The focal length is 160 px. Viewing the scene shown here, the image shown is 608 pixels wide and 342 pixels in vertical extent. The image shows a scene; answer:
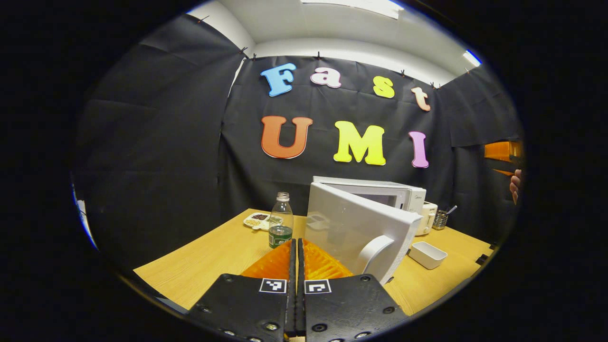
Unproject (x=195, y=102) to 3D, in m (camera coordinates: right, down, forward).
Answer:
(-0.640, -0.486, 0.650)

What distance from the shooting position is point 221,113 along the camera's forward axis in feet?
2.821

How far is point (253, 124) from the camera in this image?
2.865ft

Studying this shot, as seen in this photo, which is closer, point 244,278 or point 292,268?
point 244,278

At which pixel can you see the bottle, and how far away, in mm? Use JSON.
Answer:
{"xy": [280, 221], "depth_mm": 317}

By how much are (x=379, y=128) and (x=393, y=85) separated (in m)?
0.509

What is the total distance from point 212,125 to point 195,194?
0.500 m

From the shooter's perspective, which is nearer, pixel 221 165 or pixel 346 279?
pixel 346 279

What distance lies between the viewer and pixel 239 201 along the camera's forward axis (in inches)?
34.52

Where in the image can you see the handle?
(375, 251)

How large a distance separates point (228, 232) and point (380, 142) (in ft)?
3.113

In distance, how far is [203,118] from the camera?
73.2 centimetres

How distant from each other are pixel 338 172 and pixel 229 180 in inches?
26.09

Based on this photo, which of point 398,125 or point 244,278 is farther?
point 398,125

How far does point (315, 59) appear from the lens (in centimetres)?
86.8

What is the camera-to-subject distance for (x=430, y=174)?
2.519 feet

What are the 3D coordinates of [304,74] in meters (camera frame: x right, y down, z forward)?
(0.022, -0.802, 0.867)

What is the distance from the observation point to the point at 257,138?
2.858ft

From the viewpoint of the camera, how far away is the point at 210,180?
830 mm
